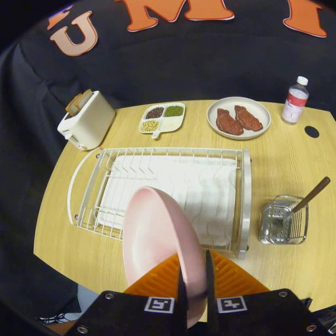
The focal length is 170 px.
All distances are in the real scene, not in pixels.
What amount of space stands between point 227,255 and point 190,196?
17.7 centimetres

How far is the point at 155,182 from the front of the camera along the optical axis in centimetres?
44.9

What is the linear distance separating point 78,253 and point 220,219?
1.391 feet

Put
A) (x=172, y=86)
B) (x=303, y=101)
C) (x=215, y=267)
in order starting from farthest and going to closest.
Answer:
(x=172, y=86) → (x=303, y=101) → (x=215, y=267)

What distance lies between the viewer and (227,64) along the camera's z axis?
1.536ft

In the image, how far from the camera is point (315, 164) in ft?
1.108

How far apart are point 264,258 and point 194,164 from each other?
310 mm

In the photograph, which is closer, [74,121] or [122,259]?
[122,259]

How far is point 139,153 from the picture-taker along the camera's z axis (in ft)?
1.687

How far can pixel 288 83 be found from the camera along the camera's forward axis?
0.435 meters

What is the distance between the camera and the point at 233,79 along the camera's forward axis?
0.523 m

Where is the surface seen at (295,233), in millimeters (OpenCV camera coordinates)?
(255, 148, 254)

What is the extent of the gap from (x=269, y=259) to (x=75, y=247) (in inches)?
20.63

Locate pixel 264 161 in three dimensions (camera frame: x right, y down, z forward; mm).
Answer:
(244, -24, 395)

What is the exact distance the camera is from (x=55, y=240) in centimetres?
45.1

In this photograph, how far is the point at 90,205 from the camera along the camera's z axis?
18.42 inches

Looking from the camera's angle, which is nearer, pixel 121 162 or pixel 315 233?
pixel 315 233

